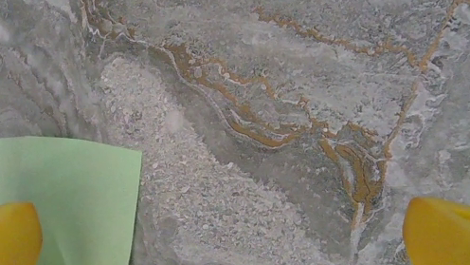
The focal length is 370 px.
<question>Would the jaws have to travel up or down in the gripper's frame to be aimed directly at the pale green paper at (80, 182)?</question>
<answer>Down.</answer>
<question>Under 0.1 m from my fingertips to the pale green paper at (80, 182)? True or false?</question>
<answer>False.</answer>
